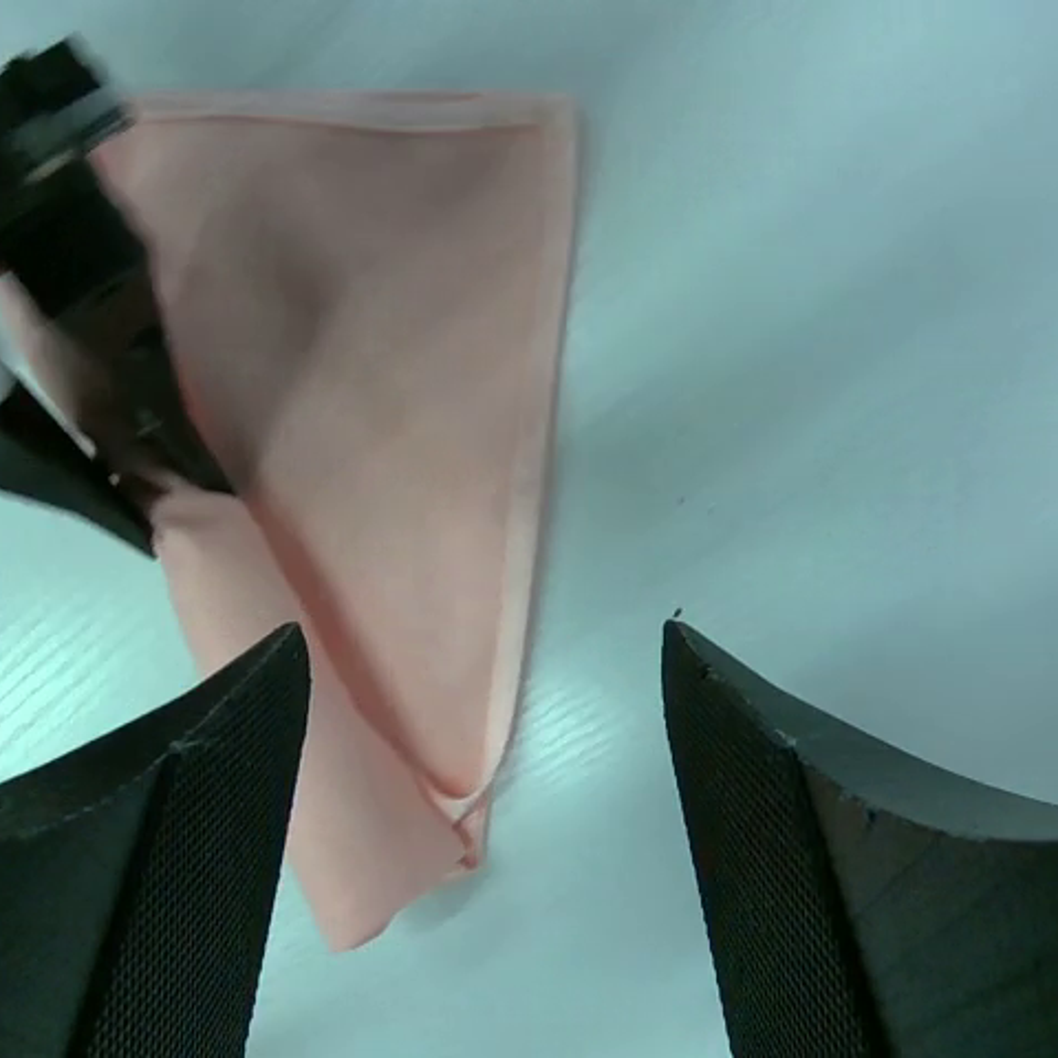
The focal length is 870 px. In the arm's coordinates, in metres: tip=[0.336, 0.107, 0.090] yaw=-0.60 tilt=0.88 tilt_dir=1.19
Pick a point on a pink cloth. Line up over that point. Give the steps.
Pink cloth: pixel (360, 252)
Where the gripper would land: (561, 605)
Gap right in the image ≈ -0.056 m
Gap up in the image ≈ 0.098 m
Image right, in the arm's axes = (cos(yaw), sin(yaw)) = (cos(-0.60), sin(-0.60)) = (0.825, -0.565)
Image up, in the arm's axes = (-sin(yaw), cos(yaw)) = (0.565, 0.825)
Move = gap right · image right + gap up · image up = -0.056 · (0.825, -0.565) + 0.098 · (0.565, 0.825) = (0.009, 0.112) m
Target = tip + move = (0.336, 0.107) + (0.009, 0.112) = (0.345, 0.219) m
Length of the move = √(0.009² + 0.112²) = 0.112 m
Lined up before moving (within 0.02 m)? 0.112 ≥ 0.02, so no
